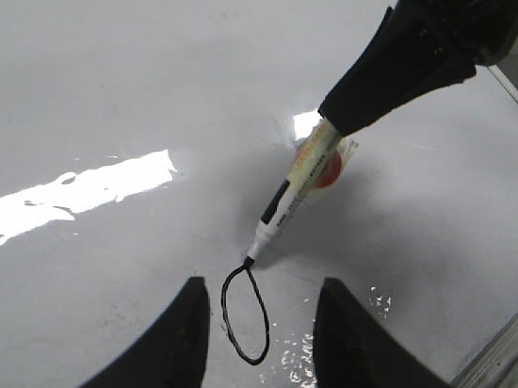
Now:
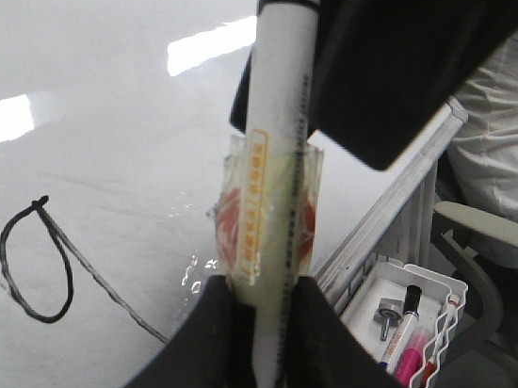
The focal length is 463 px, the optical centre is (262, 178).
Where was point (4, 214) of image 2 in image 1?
[225, 269]
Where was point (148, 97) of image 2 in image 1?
hidden
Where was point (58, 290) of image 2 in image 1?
[260, 338]
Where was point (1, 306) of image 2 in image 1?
[222, 343]
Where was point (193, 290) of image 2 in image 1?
hidden
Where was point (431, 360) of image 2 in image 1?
out of view
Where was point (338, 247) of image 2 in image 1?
[489, 341]
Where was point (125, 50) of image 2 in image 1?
hidden
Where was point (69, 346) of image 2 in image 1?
[267, 386]
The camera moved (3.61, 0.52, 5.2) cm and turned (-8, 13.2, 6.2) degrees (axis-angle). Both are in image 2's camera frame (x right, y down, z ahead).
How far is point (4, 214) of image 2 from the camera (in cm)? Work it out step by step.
Match in image 1: (225, 269)
Lens distortion: small
Without the rotation = (225, 269) rotated by (8, -13.2, -6.2) degrees = (122, 215)
Shift in x = 122 - 4 = 118 px
Pixels from centre = 122 - 262 = -140 px
Depth = (focal length * move right - pixels from centre * move ahead) / shift = (463 * 3.61 - (-140) * 5.2) / 118 = (1671.43 - (-728)) / 118 = 2399.43 / 118 = 20.3 cm
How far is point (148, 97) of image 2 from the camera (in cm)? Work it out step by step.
Match in image 1: hidden, so can't triangulate
Depth ≈ 29.4 cm
